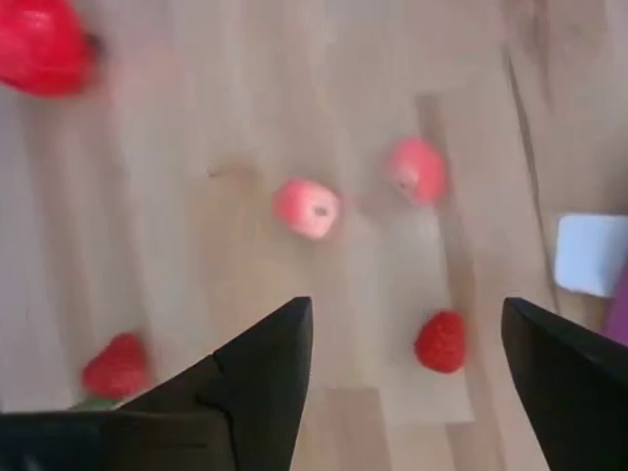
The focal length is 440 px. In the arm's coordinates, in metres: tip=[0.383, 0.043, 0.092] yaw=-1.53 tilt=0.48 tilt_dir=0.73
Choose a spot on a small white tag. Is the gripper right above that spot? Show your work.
Small white tag: at (596, 254)
Spot straight below the gripper: (470, 282)
Gap right in the picture: about 0.053 m
Gap up in the picture: about 0.013 m
Picture right, in the arm's axes = (cos(yaw), sin(yaw)) = (cos(-1.53), sin(-1.53)) = (0.041, -0.999)
Picture up, in the arm's axes = (-sin(yaw), cos(yaw)) = (0.999, 0.041)
Move = gap right * picture right + gap up * picture up = 0.053 * (0.041, -0.999) + 0.013 * (0.999, 0.041) = (0.015, -0.052) m
Target = tip + move = (0.383, 0.043) + (0.015, -0.052) = (0.398, -0.009) m
Length of the move = sqrt(0.015^2 + (-0.052)^2) = 0.054 m
Lined up (within 0.02 m)? 0.054 >= 0.02, so no
